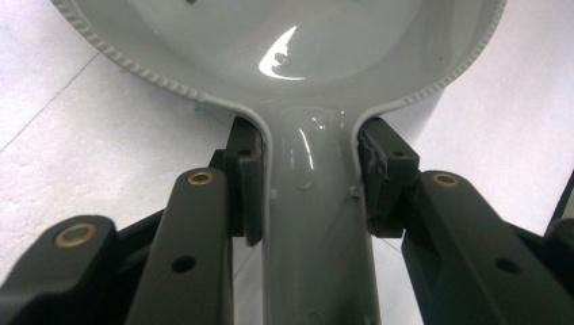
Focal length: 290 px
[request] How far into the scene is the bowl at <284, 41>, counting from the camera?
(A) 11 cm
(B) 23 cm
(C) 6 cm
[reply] A
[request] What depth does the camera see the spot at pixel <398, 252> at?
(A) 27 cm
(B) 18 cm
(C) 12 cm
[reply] C
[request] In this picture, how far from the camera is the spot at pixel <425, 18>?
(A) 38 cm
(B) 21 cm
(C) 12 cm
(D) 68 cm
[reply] C
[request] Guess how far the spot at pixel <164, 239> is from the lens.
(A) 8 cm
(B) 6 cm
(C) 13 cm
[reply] B
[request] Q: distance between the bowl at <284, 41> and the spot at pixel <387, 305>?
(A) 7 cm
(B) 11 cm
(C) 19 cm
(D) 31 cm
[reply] B
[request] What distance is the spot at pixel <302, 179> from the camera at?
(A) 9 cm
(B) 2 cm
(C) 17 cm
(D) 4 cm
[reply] A
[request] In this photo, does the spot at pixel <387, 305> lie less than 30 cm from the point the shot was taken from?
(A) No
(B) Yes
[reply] B
